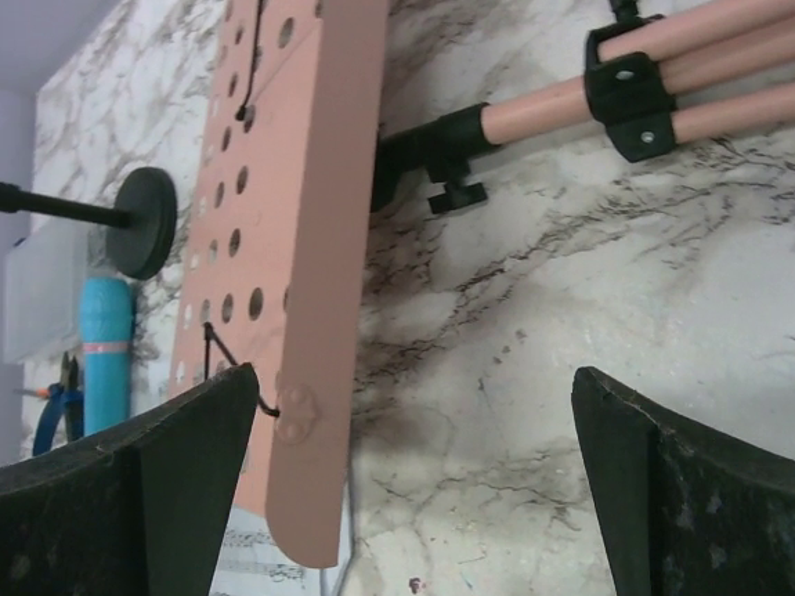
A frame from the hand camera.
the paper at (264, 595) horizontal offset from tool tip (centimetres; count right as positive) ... -11.1
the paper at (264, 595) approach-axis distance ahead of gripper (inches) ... 0.3
